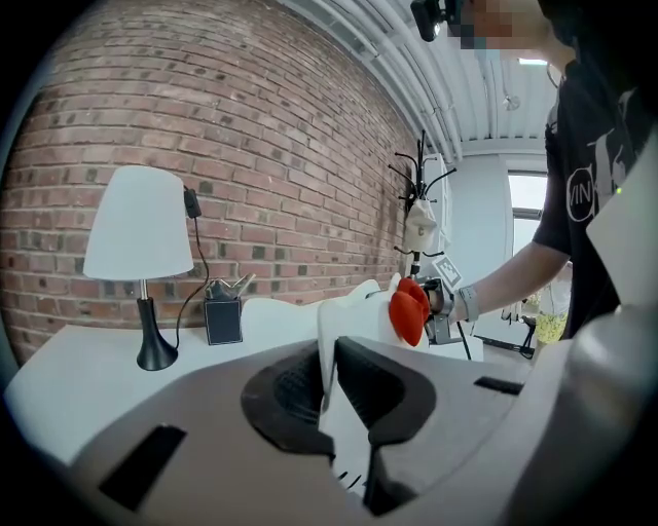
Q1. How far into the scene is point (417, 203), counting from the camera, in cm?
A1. Roughly 68.7cm

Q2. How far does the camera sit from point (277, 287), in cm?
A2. Roughly 54.6cm

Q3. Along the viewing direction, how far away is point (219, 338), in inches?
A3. Roughly 12.3in

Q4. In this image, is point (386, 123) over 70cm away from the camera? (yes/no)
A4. Yes

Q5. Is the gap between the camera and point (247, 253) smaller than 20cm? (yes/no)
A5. No

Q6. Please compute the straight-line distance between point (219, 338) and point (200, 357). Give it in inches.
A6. Roughly 2.5in

